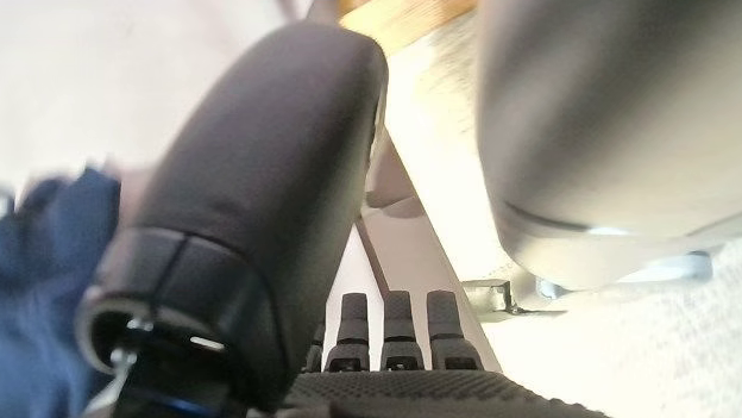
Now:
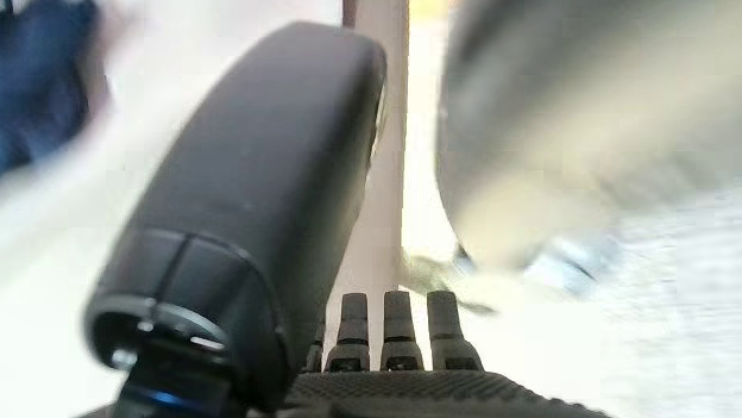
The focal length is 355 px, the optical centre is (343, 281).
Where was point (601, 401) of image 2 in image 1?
[695, 347]
